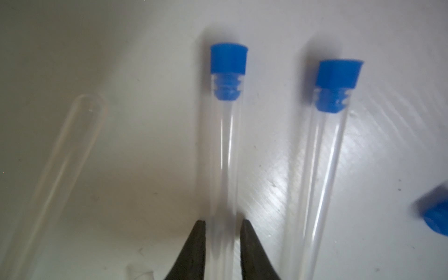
### I'm teleoperating. How do I nudge the gripper in its own frame to get to the stoppered test tube @ (227, 67)?
right by 0.002 m, up by 0.084 m and forward by 0.012 m

### Give me the depth of the blue stopper @ (338, 74).
approximately 0.067 m

### Camera view: the blue stopper @ (338, 74) left or right of the gripper?
right

### I want to point straight at the blue stopper @ (338, 74). In my camera view, up or down?
up

